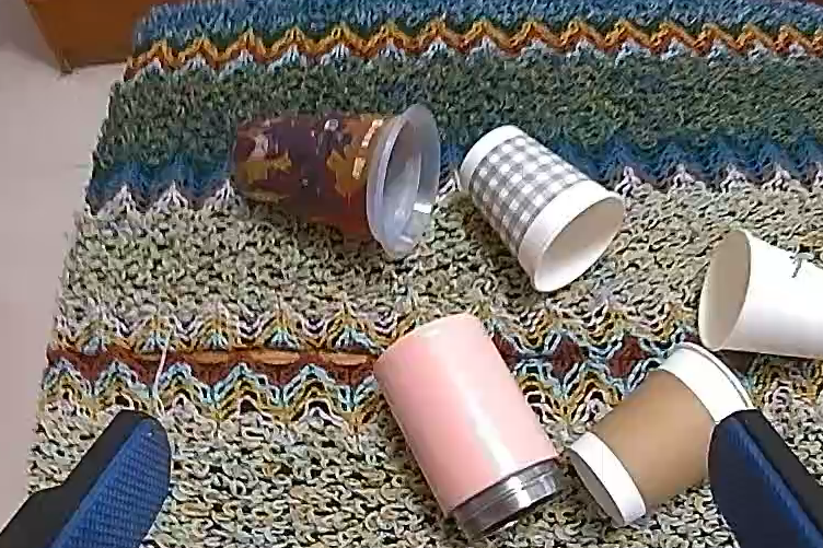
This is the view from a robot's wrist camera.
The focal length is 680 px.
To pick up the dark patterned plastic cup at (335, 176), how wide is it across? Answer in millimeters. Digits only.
71
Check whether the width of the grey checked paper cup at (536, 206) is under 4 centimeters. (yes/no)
no
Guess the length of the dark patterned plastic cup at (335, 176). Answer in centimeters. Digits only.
12.9
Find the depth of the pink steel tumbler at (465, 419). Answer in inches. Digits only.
11.8
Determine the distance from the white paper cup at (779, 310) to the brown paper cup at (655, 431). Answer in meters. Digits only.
0.102
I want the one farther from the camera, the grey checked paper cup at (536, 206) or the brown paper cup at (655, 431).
grey checked paper cup
